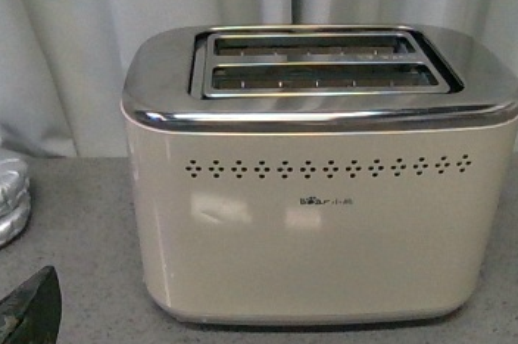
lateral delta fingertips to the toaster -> right by 0.036 m
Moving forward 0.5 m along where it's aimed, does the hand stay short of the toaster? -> no
